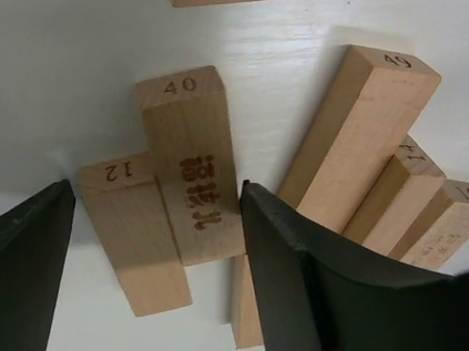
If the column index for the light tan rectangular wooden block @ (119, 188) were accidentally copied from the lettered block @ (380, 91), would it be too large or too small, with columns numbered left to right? Too large
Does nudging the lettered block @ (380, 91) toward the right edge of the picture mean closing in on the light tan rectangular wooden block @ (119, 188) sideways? No
